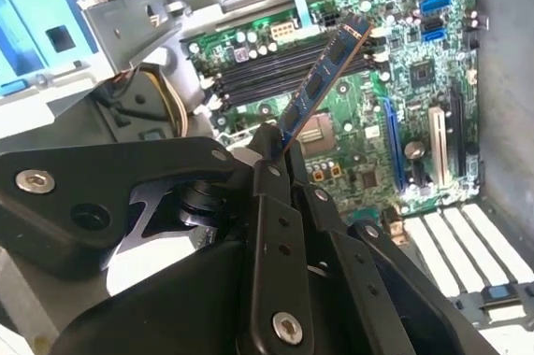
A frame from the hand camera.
What length does the ram have (mm)? A rough figure will do. Just the number.
51
Distance of the ram from the lens (mm)? A rough figure will do. Just the number.
137
